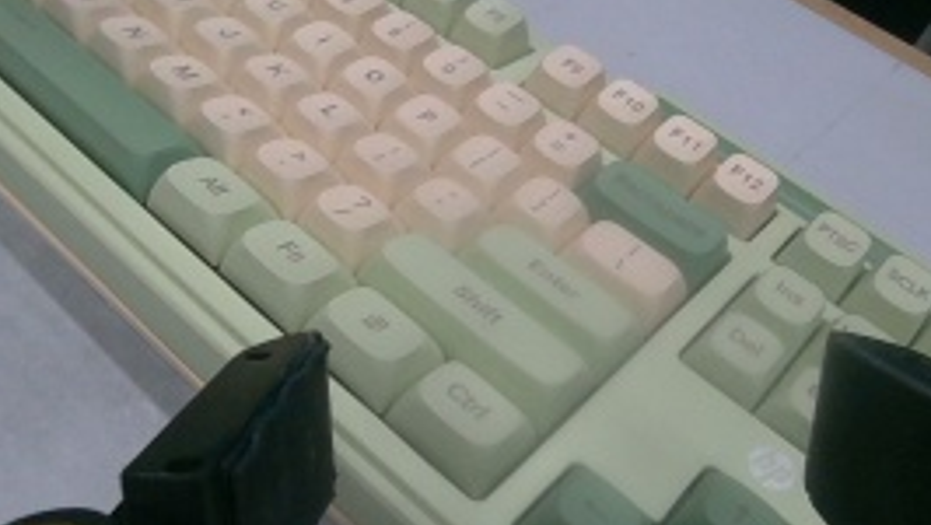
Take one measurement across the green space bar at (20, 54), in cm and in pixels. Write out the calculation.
True span ≈ 1.7 cm
Edge pixels: (2, 75), (51, 20)
Apparent span = √((51 - 2)² + (75 - 20)²) = 74 px
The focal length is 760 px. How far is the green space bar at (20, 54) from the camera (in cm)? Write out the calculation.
Distance = focal length · true span / apparent span = 760 · 1.7 / 74 = 17.5 cm
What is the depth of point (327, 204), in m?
0.157
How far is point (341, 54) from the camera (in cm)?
19.3
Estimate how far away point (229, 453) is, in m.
0.070
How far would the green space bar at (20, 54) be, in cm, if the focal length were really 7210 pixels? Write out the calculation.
Distance = focal length · true span / apparent span = 7210 · 1.7 / 74 = 165.6 cm
